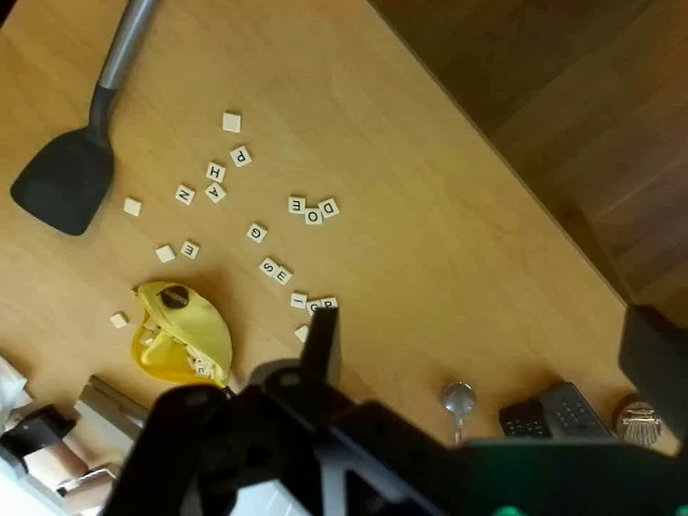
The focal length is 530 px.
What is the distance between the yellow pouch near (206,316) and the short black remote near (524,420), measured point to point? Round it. around 41 centimeters
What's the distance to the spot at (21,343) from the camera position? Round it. around 81 centimeters
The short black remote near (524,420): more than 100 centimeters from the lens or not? no
